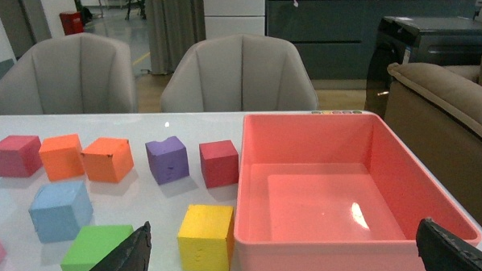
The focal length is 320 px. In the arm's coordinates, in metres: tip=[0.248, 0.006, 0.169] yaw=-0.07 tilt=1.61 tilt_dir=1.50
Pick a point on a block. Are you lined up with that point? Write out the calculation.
Block: pixel (205, 234)
Spot straight below the gripper: below the picture
Offset right in the picture ≈ -0.061 m
Offset up in the picture ≈ 0.217 m
Picture right, in the arm's axes = (cos(yaw), sin(yaw)) = (cos(-0.07), sin(-0.07)) = (0.998, -0.070)
Picture up, in the arm's axes = (-sin(yaw), cos(yaw)) = (0.070, 0.998)
Move = offset right × picture right + offset up × picture up = -0.061 × (0.998, -0.070) + 0.217 × (0.070, 0.998) = (-0.046, 0.221) m
Target = tip + move = (0.248, 0.006) + (-0.046, 0.221) = (0.202, 0.227) m
Distance to move = √((-0.046)² + 0.221²) = 0.226 m
Lined up (within 0.02 m)? 0.226 ≥ 0.02, so no
